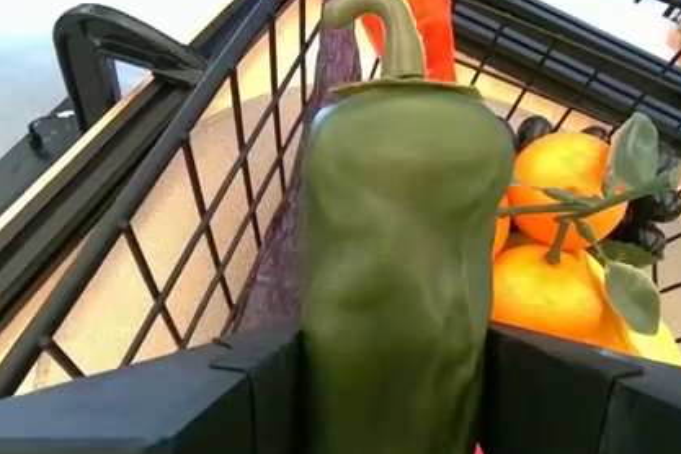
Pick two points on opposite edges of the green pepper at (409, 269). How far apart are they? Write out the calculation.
True size ≈ 3.3 cm
Edges: (303, 256), (490, 280)
Apparent size = sqrt((490 - 303)^2 + (280 - 256)^2) = 189 px
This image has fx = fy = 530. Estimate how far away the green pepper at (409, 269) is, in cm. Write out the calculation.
Depth = focal length * true size / apparent size = 530 * 3.3 / 189 = 9.3 cm
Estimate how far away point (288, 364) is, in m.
0.081
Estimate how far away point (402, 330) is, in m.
0.086
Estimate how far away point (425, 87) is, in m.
0.096
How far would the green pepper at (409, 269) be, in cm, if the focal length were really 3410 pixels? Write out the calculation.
Depth = focal length * true size / apparent size = 3410 * 3.3 / 189 = 59.5 cm
